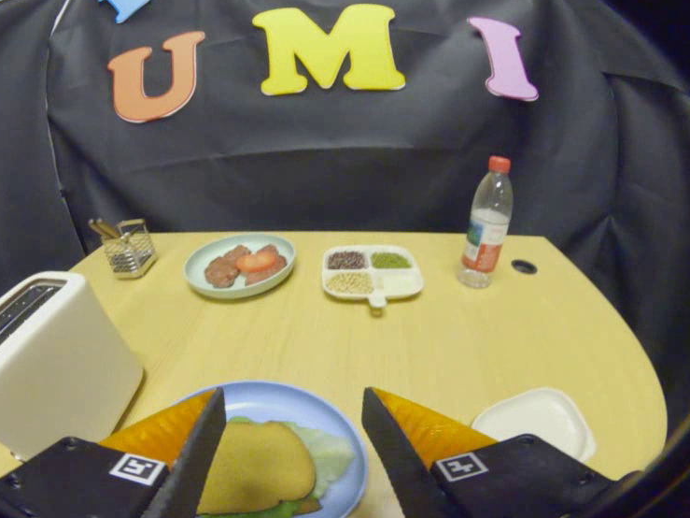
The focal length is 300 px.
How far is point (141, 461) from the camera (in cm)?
6.4
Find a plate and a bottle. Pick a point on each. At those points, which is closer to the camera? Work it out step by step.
Plate: at (254, 241), depth ≈ 61.2 cm
Bottle: at (495, 193), depth ≈ 35.9 cm
Compare the depths: 35.9 < 61.2
Closer to the camera: bottle
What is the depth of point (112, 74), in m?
0.581
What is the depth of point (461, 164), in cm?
66.0
